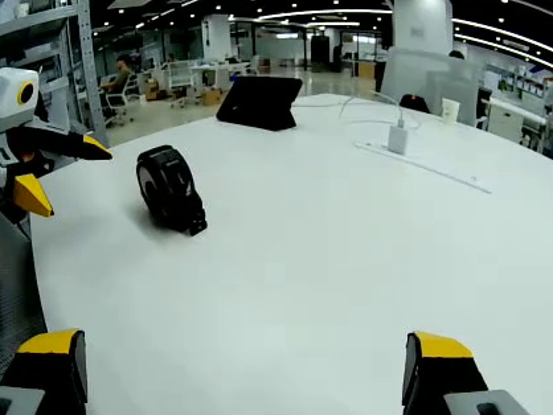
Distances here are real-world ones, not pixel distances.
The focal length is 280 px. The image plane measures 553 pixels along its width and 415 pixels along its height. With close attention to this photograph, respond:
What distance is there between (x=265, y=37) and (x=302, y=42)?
755 mm

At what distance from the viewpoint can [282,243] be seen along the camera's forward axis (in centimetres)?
28.8

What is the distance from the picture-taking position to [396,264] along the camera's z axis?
258 millimetres

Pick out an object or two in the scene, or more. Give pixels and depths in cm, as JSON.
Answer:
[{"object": "tape measure", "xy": [170, 187], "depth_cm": 28.1}]

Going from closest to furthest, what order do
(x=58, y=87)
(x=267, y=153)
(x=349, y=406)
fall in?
(x=349, y=406)
(x=267, y=153)
(x=58, y=87)

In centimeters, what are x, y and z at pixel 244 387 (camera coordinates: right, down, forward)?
(-1.8, 12.0, 15.7)

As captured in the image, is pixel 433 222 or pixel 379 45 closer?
pixel 433 222

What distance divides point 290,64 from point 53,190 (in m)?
5.483

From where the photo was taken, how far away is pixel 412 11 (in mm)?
3745

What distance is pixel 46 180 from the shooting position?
438 mm

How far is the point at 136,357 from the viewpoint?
0.549ft

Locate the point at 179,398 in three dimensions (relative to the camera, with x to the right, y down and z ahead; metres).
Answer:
(-0.060, 0.127, 0.145)

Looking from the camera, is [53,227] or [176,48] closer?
[53,227]

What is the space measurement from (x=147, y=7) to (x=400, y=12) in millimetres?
4968

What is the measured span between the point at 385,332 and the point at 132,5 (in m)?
6.064

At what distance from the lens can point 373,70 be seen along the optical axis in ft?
15.945

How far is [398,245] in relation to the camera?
0.284m

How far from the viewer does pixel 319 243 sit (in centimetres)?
28.8
